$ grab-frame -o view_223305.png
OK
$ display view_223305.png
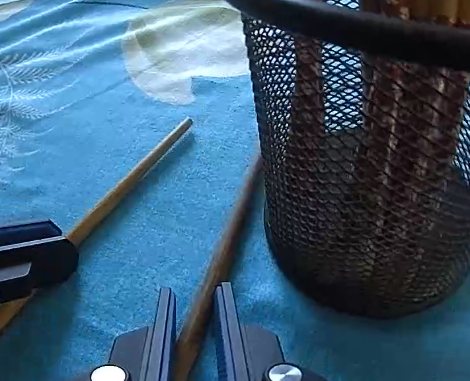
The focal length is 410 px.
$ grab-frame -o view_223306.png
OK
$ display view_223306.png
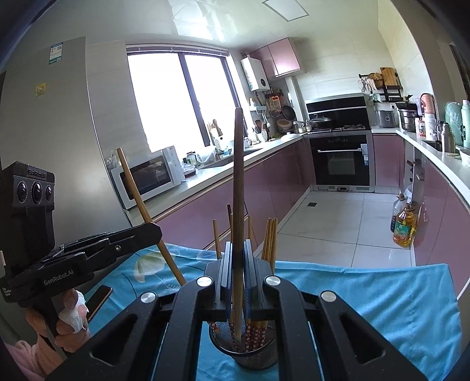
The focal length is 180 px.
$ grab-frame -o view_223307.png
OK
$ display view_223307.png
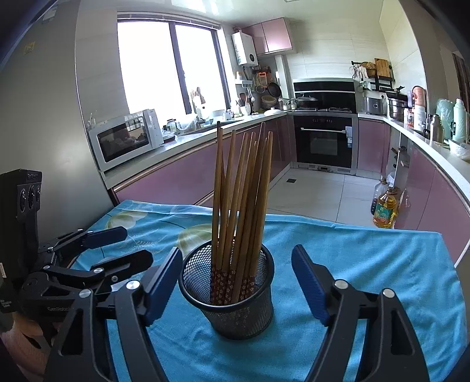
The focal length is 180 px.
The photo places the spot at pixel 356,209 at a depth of 1.406 m.
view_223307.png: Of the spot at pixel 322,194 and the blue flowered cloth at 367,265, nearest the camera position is the blue flowered cloth at 367,265.
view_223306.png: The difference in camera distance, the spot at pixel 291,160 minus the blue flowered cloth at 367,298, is 1.701 m.
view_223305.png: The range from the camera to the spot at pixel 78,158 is 0.186 m.
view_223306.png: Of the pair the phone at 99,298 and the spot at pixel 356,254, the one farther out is the spot at pixel 356,254.
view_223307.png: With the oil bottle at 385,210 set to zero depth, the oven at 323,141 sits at 0.929 m.
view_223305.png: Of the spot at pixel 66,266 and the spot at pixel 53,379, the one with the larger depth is the spot at pixel 66,266.
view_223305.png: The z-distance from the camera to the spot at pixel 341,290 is 0.116 m.
